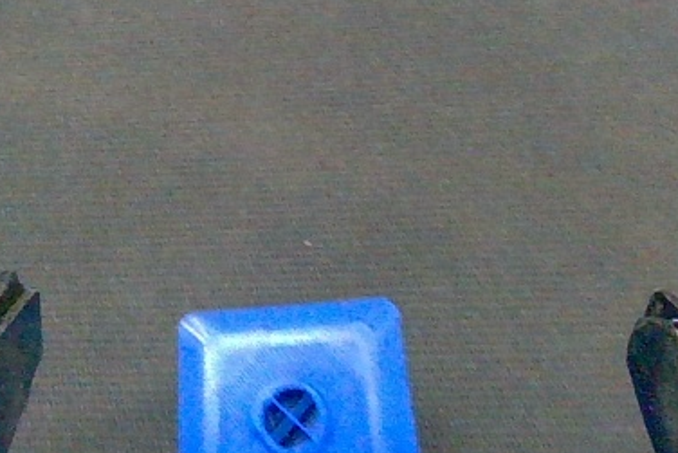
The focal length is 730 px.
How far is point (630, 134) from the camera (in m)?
0.24
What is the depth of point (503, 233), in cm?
22.3
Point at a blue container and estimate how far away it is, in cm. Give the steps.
Location: (294, 416)
Opposite edges: (178, 421), (411, 415)
Size in pixels = sqrt((411 - 178)**2 + (421 - 415)**2) = 233 px
True size ~ 4.4 cm
Distance = focal length * true size / size in pixels = 730 * 4.4 / 233 = 13.8 cm
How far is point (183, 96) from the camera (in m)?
0.26
